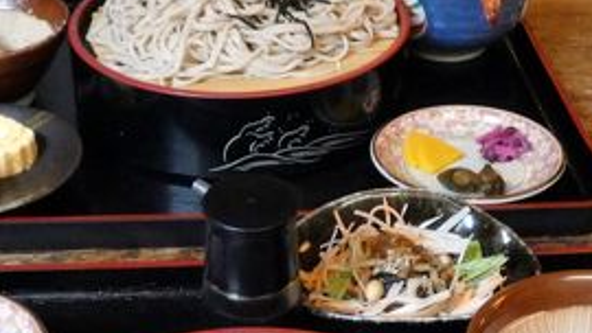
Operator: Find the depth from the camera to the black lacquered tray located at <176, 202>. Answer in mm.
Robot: It's 785 millimeters away.
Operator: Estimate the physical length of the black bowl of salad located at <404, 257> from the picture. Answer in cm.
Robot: Best guess, 12 centimeters.
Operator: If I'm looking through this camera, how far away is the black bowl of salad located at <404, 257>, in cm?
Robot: That's 73 centimeters.
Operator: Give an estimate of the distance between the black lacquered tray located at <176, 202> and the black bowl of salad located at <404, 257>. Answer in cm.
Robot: About 14 centimeters.
